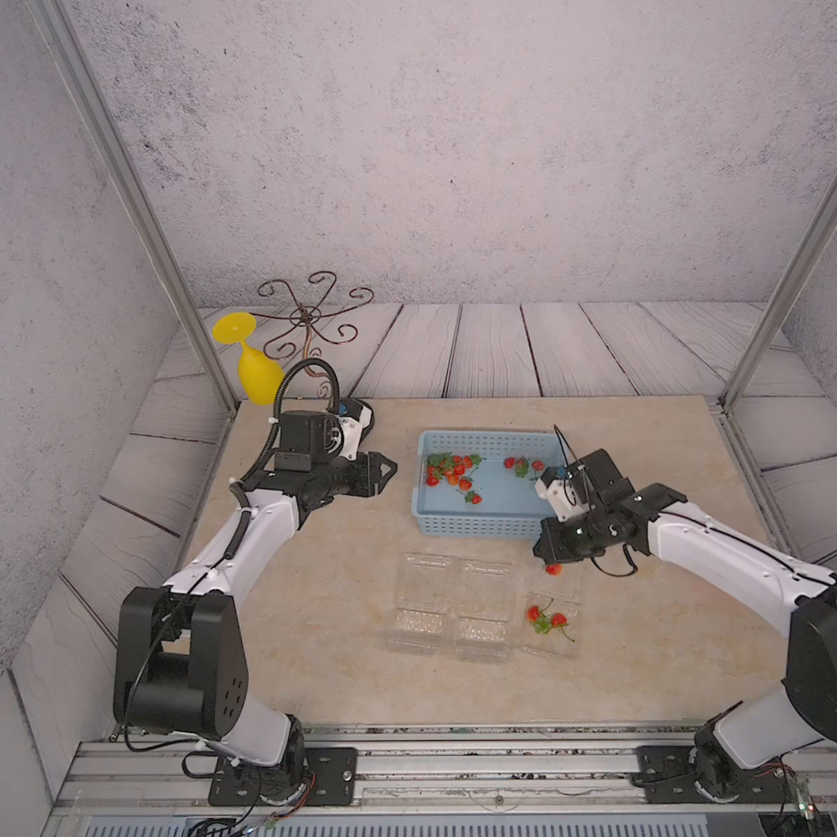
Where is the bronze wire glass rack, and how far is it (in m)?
(308, 317), 0.939 m
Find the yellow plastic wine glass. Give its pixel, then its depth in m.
(256, 372), 0.954 m
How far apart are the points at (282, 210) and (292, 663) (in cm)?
77.5
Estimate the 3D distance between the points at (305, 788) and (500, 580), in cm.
42.6
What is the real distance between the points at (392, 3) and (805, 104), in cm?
64.0
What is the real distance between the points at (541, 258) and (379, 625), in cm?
73.4
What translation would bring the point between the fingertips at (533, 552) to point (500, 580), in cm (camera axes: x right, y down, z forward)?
-4.7, 6.6, 7.6
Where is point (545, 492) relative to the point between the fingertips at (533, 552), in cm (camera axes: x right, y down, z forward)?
1.3, -10.3, -4.2
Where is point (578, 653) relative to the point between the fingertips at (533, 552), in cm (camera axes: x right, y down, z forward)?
7.0, 15.9, -1.8
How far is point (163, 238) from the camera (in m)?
0.952
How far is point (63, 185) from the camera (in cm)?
74.4
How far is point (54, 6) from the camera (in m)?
0.702
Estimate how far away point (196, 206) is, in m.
0.923
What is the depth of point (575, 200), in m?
0.919
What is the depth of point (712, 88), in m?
0.793
